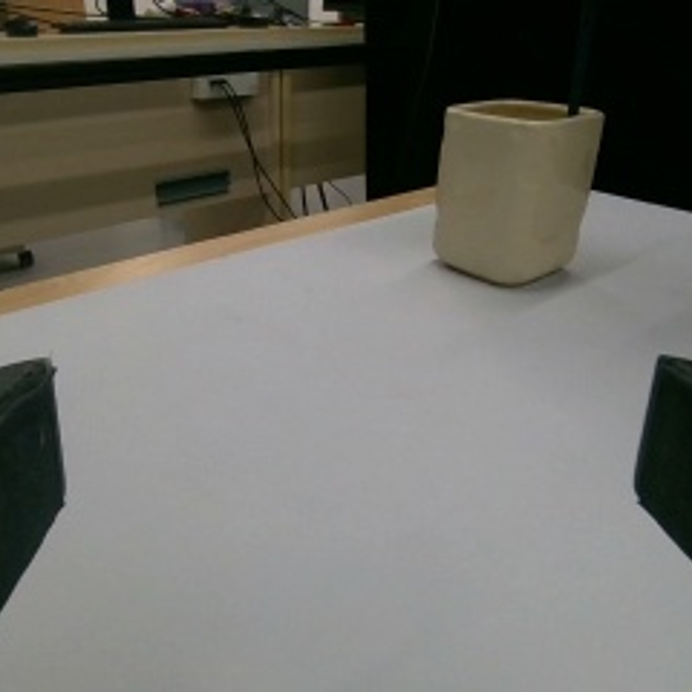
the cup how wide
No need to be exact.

98 millimeters

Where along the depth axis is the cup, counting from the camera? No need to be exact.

373 millimeters

